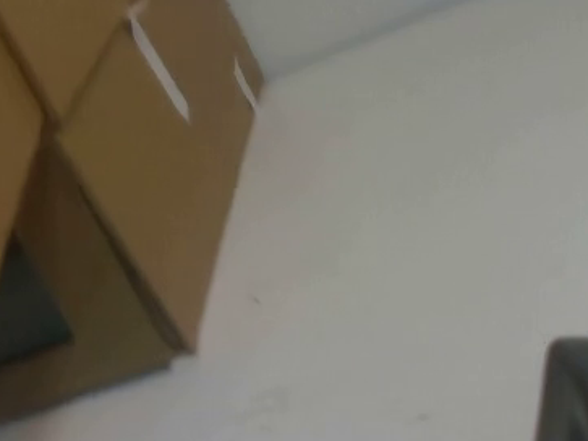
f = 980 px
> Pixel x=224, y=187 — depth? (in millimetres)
661 millimetres
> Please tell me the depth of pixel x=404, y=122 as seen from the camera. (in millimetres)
663 millimetres
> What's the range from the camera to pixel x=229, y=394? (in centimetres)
49.5 centimetres
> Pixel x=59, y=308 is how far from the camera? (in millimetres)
529 millimetres
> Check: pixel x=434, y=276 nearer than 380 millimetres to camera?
No
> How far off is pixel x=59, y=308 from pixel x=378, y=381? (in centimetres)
18.6 centimetres
